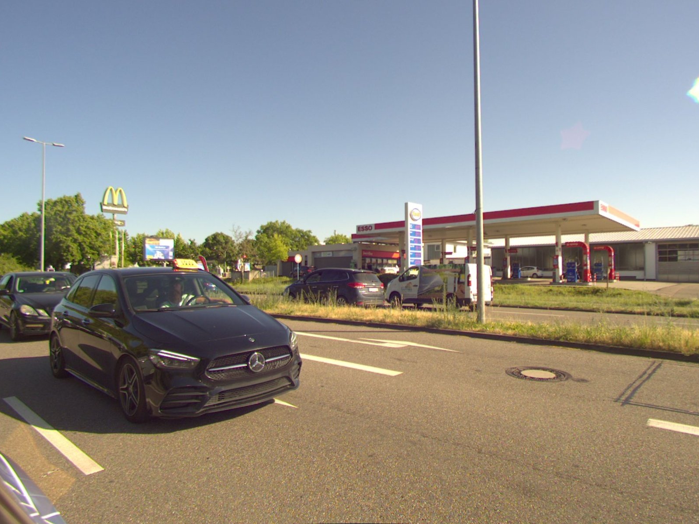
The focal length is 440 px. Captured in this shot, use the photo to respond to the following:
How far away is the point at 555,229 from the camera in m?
41.4

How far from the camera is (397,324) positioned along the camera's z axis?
34.8 feet

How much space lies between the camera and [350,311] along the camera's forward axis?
12101 millimetres

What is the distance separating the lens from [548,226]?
3869 centimetres

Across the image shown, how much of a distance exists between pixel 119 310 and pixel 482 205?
7.59 metres

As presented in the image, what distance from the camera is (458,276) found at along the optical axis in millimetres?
17485

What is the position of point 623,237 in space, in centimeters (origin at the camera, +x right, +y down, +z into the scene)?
(3289, -286, 5147)

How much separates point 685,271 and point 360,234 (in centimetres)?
3489

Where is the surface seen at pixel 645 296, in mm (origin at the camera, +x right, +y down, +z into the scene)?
(17383, 1977, 25116)

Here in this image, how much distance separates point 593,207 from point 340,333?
90.2ft

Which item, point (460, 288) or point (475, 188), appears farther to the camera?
point (460, 288)

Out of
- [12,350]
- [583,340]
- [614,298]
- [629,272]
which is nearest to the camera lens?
[583,340]

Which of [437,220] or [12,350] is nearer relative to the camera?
[12,350]

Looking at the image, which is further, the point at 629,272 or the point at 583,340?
the point at 629,272

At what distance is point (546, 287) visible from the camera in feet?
99.7

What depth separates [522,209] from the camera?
33.9 m

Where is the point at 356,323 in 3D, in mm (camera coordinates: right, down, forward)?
(189, 1526, 11180)

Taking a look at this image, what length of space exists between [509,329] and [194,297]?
614 cm

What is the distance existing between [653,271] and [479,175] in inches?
1911

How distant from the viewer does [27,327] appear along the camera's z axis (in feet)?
30.6

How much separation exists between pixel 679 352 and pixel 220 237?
71.4 m

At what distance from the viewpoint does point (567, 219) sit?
3391 centimetres

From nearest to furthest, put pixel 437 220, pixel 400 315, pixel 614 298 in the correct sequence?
pixel 400 315 < pixel 614 298 < pixel 437 220
